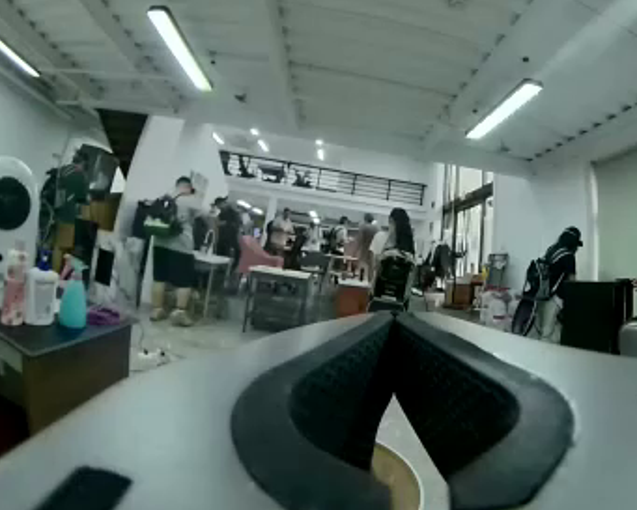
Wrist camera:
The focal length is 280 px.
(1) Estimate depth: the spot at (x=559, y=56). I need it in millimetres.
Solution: 1364 mm.
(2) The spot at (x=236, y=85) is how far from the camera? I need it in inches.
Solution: 121.9 in.
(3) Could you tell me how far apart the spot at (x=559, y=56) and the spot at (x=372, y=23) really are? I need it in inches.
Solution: 64.6 in.
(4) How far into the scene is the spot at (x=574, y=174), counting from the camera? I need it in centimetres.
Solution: 269.4 cm.
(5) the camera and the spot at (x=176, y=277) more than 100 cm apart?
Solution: Yes.
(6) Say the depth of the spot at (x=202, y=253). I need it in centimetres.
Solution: 373.2 cm.
